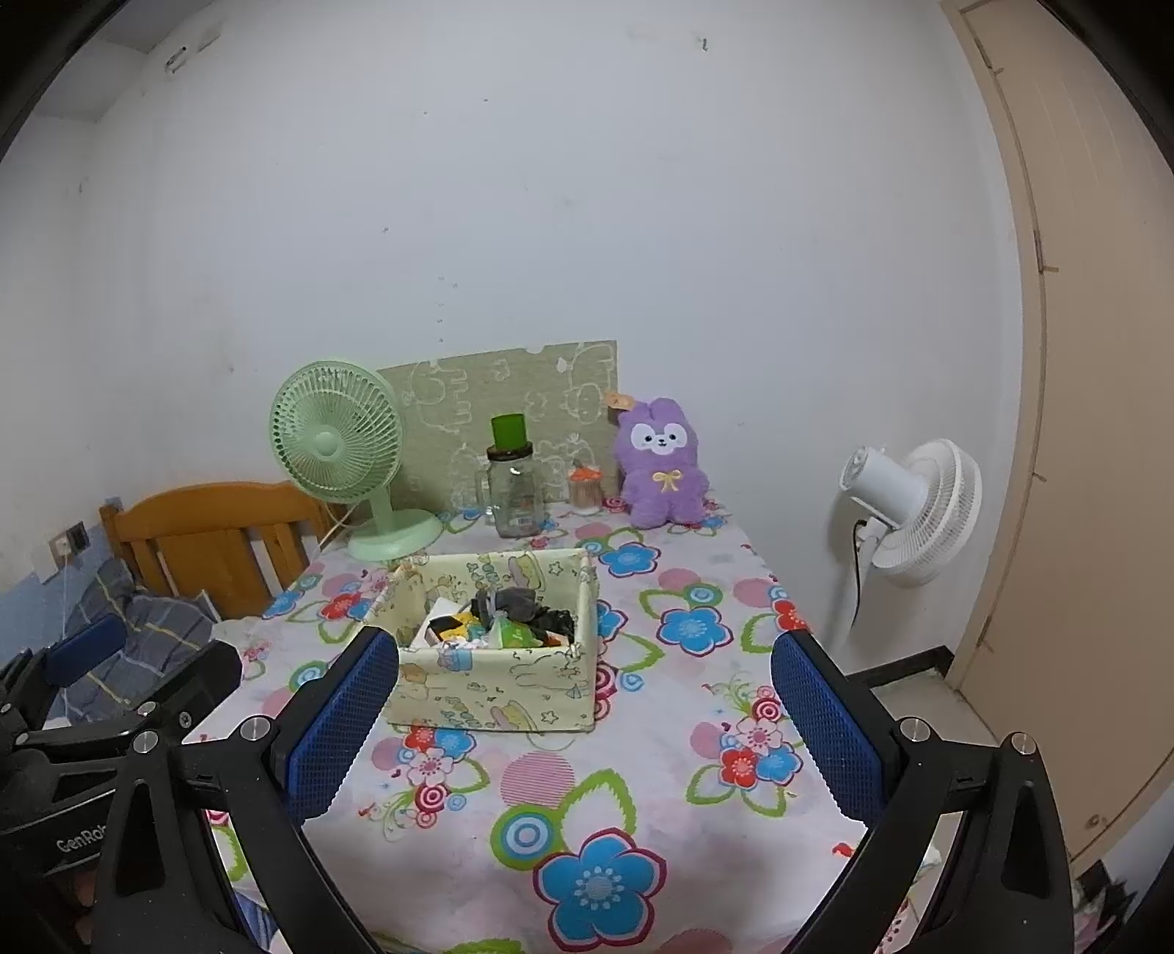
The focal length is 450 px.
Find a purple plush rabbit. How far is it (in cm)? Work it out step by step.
Position in the image: (666, 485)
Edge pixels: (623, 469), (696, 457)
Span in the image = sqrt((696 - 623)^2 + (469 - 457)^2) = 74 px
Real span ≈ 11.8 cm
Depth = focal length * real span / span in the image = 450 * 11.8 / 74 = 71.8 cm
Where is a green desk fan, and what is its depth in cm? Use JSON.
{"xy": [336, 428], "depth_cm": 54.1}
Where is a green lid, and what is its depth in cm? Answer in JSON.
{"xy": [507, 425], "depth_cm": 65.3}
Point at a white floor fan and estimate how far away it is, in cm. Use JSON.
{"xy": [923, 501], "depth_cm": 63.2}
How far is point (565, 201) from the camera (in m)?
0.637
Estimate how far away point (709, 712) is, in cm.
34.7
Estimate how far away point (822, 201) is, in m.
0.625
